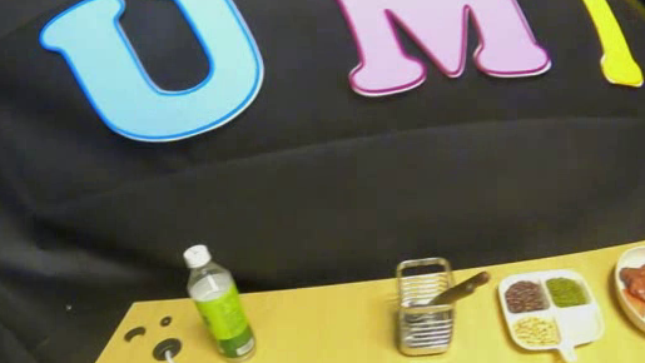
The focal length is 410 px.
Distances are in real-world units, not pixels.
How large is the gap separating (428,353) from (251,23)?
562 millimetres

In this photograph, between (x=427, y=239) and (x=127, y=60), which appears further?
(x=427, y=239)

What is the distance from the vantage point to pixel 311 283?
2.391 ft

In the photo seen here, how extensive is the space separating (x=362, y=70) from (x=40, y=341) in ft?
3.028

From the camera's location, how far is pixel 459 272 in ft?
2.235

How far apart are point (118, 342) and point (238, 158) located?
427 millimetres

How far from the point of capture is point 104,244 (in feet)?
2.274

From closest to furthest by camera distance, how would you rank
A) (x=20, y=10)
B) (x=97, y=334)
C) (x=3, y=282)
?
(x=20, y=10) → (x=3, y=282) → (x=97, y=334)

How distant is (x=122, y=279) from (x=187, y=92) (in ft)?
1.486

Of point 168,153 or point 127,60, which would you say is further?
point 168,153

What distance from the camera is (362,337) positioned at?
55.6 cm

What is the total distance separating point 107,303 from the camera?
2.428 feet

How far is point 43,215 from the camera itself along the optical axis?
0.662m

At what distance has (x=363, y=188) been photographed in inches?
25.89

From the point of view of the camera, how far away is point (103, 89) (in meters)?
0.576

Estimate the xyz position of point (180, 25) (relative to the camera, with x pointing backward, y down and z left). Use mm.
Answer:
(-546, -271, 176)

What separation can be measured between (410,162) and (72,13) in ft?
1.899

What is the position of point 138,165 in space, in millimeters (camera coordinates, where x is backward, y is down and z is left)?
(-632, -37, 298)

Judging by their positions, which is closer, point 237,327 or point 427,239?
point 237,327

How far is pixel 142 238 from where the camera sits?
27.11 inches

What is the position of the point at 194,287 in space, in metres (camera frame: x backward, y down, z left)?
(-0.506, 0.160, 0.166)

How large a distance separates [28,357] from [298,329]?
660 millimetres

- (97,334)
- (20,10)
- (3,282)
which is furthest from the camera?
(97,334)
